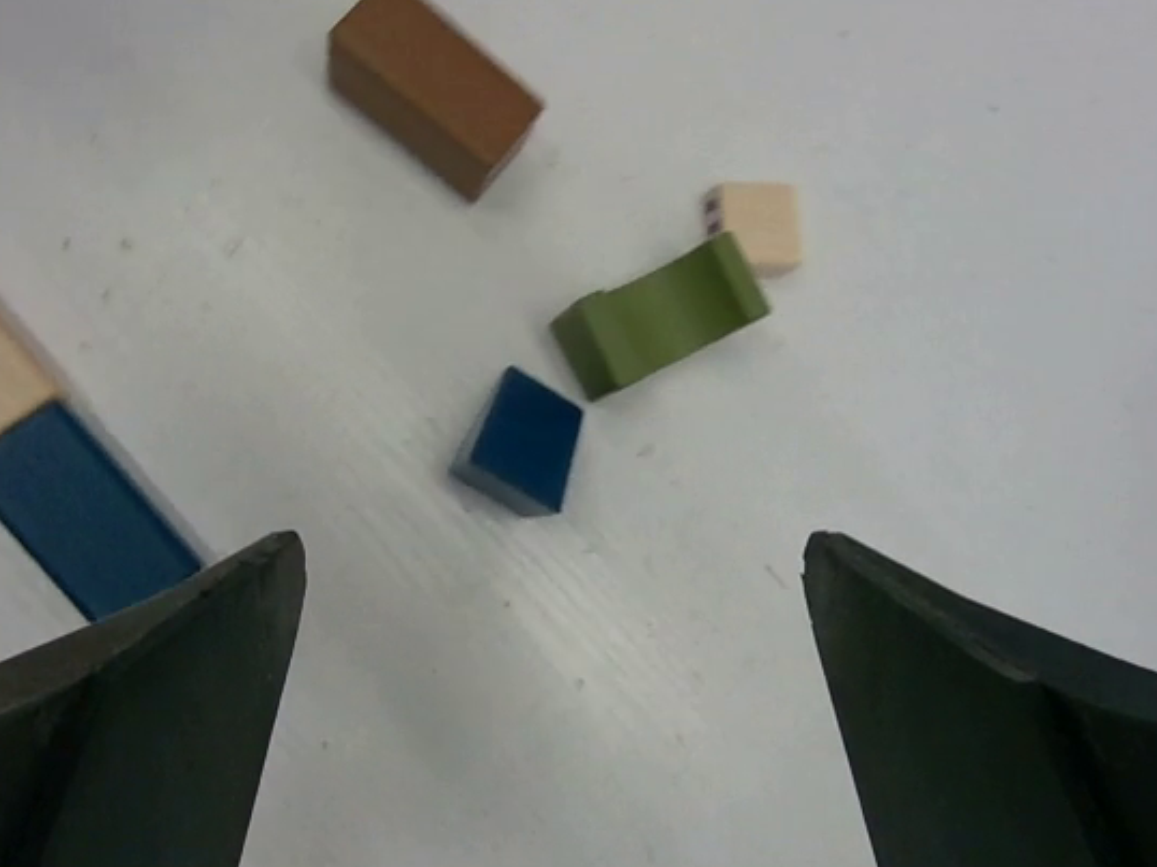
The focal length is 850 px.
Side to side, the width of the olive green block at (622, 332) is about 3 cm.
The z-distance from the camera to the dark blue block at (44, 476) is 22 cm.
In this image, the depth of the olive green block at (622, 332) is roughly 26 cm.
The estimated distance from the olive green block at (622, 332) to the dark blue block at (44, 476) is 16 cm.
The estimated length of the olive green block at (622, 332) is 6 cm.
